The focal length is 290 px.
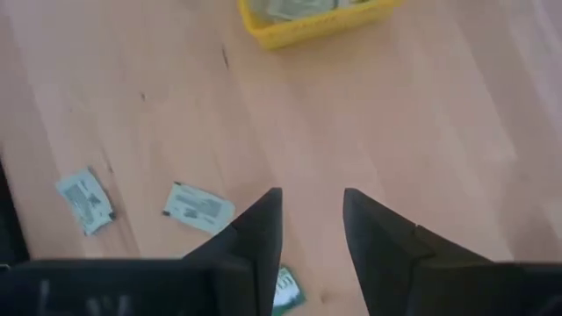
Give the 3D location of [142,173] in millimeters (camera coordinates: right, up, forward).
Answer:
(-131, -15, 267)

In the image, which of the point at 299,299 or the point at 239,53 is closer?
the point at 299,299

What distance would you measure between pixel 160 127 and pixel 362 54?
0.703 feet

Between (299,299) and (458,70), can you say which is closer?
(299,299)

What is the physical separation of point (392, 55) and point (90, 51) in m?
0.305

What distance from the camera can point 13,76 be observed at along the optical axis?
27.2 cm

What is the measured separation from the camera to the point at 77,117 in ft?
0.887

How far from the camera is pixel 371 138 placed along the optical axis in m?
0.280

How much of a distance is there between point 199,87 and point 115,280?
10.47 inches

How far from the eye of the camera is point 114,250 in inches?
10.18

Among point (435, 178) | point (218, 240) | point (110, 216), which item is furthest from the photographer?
point (435, 178)

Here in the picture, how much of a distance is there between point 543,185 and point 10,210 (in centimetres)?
51.7

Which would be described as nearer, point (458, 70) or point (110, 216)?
point (110, 216)

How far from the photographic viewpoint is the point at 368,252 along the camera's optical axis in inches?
3.15

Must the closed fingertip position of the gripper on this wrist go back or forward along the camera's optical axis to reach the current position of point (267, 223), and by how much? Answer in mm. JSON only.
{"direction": "back", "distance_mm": 26}

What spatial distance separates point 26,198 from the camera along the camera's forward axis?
261mm

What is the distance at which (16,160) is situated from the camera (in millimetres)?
264

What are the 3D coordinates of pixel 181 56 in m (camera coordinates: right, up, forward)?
(-0.099, 0.100, 0.280)

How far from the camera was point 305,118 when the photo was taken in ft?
0.916

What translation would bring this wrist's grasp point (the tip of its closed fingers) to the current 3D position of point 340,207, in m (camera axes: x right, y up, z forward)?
(0.047, -0.030, 0.163)

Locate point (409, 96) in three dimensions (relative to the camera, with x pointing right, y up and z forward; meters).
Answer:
(0.131, 0.061, 0.286)

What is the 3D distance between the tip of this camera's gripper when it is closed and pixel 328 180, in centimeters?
16.9

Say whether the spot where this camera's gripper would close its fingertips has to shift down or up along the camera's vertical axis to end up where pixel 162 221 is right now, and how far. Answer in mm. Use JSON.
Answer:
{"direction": "down", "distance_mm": 42}

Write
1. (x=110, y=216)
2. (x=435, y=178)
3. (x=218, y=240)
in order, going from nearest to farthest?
(x=218, y=240) → (x=110, y=216) → (x=435, y=178)

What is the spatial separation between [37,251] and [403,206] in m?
0.345

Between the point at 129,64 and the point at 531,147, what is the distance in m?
0.415

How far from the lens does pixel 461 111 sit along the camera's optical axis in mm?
287
